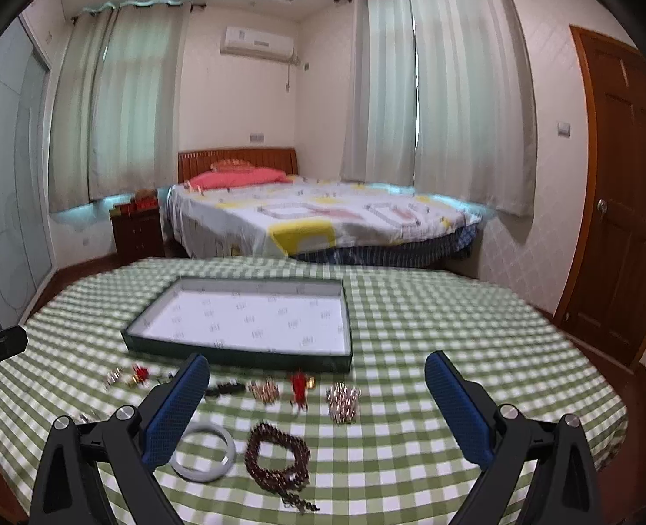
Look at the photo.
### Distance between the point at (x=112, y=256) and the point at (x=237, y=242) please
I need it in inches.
82.0 inches

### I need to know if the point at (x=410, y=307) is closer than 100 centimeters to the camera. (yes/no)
yes

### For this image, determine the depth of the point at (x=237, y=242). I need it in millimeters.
866 millimeters

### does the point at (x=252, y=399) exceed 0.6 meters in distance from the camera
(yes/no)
no

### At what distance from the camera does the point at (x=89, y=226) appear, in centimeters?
177.1 centimeters

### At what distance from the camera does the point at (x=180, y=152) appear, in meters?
2.183 meters

